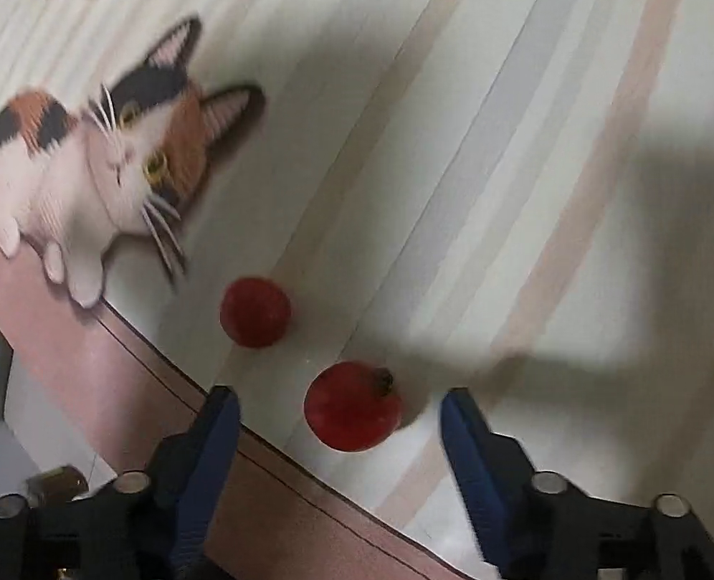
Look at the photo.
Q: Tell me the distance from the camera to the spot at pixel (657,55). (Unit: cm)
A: 13.6
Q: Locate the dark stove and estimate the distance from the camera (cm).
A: Not found
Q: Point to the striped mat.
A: (557,83)
